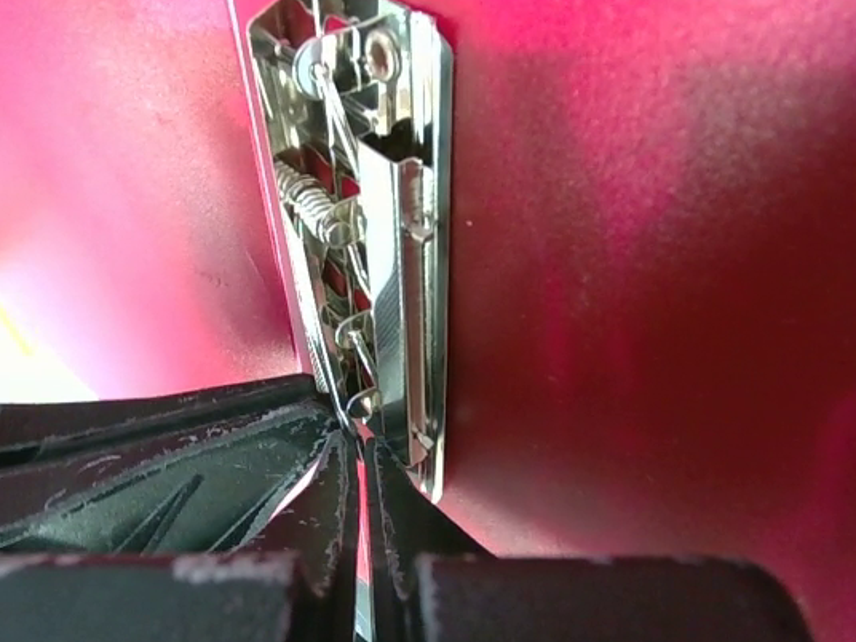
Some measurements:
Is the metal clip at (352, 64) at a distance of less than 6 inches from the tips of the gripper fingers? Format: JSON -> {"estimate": true}
